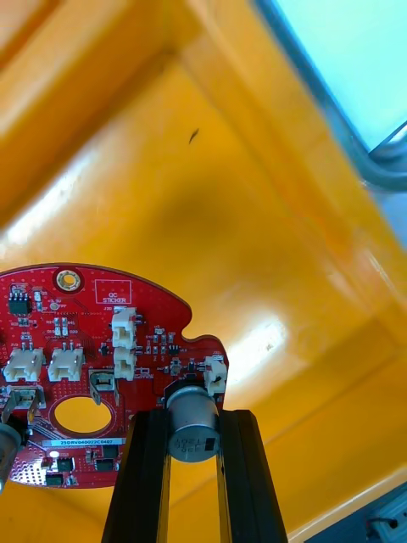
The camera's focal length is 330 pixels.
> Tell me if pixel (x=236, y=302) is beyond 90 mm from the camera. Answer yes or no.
Yes.
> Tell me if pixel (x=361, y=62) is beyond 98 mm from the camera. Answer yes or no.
Yes.
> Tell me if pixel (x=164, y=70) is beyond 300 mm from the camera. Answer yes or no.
No.
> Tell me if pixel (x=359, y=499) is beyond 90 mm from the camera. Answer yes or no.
Yes.
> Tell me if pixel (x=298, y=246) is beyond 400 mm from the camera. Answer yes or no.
No.
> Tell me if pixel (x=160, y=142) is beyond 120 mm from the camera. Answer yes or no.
Yes.
